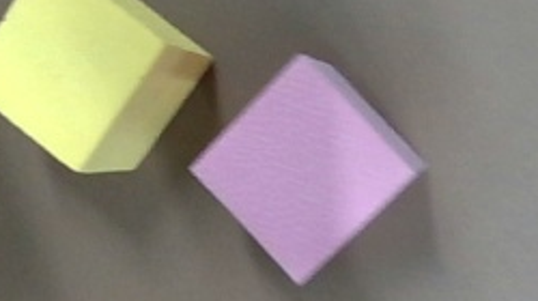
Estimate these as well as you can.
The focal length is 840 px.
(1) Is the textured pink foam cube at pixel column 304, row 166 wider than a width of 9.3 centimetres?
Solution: no
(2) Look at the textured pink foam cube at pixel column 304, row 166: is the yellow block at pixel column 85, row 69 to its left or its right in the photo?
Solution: left
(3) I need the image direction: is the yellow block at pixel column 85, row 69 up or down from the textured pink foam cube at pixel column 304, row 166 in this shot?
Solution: up
